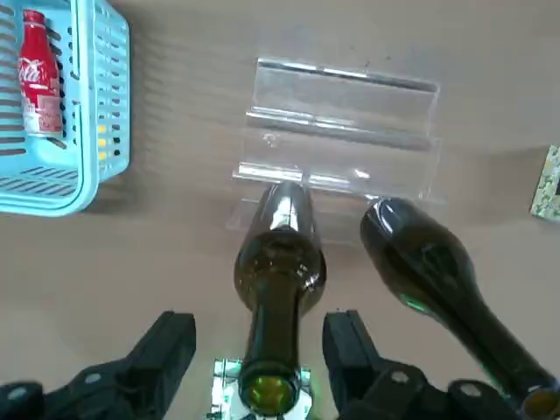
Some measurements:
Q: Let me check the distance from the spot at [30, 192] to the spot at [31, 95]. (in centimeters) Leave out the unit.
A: 17.0
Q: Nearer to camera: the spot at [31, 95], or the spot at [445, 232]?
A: spot at [445, 232]
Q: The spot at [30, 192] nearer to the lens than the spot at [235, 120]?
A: Yes
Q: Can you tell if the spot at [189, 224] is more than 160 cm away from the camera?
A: No
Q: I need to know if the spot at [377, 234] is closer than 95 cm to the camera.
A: Yes
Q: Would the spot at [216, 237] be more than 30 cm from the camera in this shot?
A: Yes
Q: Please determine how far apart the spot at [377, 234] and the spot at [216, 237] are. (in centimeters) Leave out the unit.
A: 33.7
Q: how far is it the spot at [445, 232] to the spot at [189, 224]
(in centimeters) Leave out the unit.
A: 44.4
